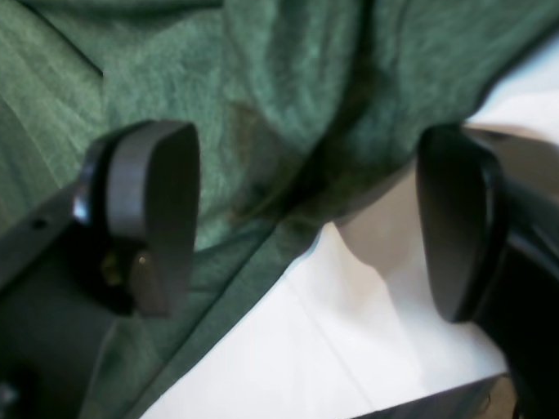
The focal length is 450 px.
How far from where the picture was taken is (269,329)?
0.195 m

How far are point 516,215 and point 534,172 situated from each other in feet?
0.072

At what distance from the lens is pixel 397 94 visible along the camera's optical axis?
99 mm

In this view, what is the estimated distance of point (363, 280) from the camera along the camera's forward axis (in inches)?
5.82

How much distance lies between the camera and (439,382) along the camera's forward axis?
140 mm

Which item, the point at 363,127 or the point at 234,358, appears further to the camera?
the point at 234,358

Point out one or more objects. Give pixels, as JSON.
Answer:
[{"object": "t-shirt", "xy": [270, 24]}]

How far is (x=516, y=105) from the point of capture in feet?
0.291

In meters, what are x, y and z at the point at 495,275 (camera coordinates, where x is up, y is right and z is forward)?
(-0.012, 0.038, 0.078)

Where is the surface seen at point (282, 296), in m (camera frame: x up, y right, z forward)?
(-0.035, 0.002, 0.180)

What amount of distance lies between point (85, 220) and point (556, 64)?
0.097 m

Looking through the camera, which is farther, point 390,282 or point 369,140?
point 390,282

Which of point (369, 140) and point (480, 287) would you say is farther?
point (369, 140)

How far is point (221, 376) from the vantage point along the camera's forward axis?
242mm

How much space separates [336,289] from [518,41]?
9.8 cm

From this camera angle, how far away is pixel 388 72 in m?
0.098

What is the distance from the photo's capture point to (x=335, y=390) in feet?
0.582
